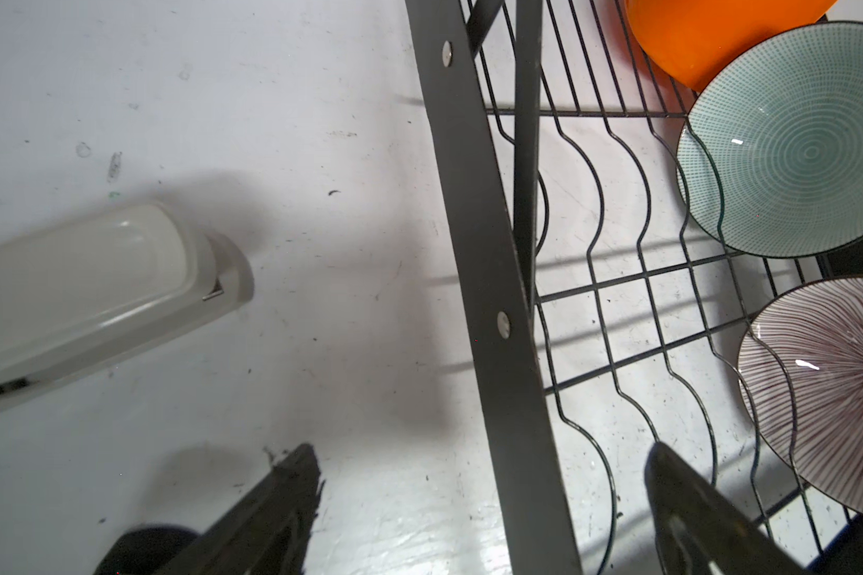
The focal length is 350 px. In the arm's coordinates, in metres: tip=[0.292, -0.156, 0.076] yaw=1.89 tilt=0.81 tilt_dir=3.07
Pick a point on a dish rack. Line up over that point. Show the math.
Dish rack: pixel (613, 305)
Going straight down, the gripper lands at: (418, 423)
Error right in the image ≈ 0.105 m
Error up in the image ≈ 0.051 m
Image right, in the arm's axes = (cos(yaw), sin(yaw)) = (cos(1.89), sin(1.89)) = (-0.314, 0.949)
Image up, in the arm's axes = (-sin(yaw), cos(yaw)) = (-0.949, -0.314)
Move = error right × image right + error up × image up = 0.105 × (-0.314, 0.949) + 0.051 × (-0.949, -0.314) = (-0.081, 0.084) m
Target = tip + move = (0.292, -0.156) + (-0.081, 0.084) = (0.211, -0.072) m
Length of the move = √((-0.081)² + 0.084²) = 0.117 m
Already lined up (within 0.02 m)? 0.117 ≥ 0.02, so no
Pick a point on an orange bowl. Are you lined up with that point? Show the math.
Orange bowl: pixel (707, 1)
Going straight down, the gripper lands at: (418, 423)
Error right in the image ≈ 0.142 m
Error up in the image ≈ 0.206 m
Image right, in the arm's axes = (cos(yaw), sin(yaw)) = (cos(1.89), sin(1.89)) = (-0.314, 0.949)
Image up, in the arm's axes = (-sin(yaw), cos(yaw)) = (-0.949, -0.314)
Move = error right × image right + error up × image up = 0.142 × (-0.314, 0.949) + 0.206 × (-0.949, -0.314) = (-0.240, 0.070) m
Target = tip + move = (0.292, -0.156) + (-0.240, 0.070) = (0.052, -0.086) m
Length of the move = √((-0.240)² + 0.070²) = 0.250 m
Lined up (within 0.02 m)? 0.250 ≥ 0.02, so no
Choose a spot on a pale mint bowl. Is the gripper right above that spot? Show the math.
Pale mint bowl: pixel (819, 121)
Going straight down, the gripper lands at: (418, 423)
Error right in the image ≈ 0.198 m
Error up in the image ≈ 0.140 m
Image right, in the arm's axes = (cos(yaw), sin(yaw)) = (cos(1.89), sin(1.89)) = (-0.314, 0.949)
Image up, in the arm's axes = (-sin(yaw), cos(yaw)) = (-0.949, -0.314)
Move = error right × image right + error up × image up = 0.198 × (-0.314, 0.949) + 0.140 × (-0.949, -0.314) = (-0.195, 0.144) m
Target = tip + move = (0.292, -0.156) + (-0.195, 0.144) = (0.097, -0.012) m
Length of the move = √((-0.195)² + 0.144²) = 0.242 m
Lined up (within 0.02 m)? 0.242 ≥ 0.02, so no
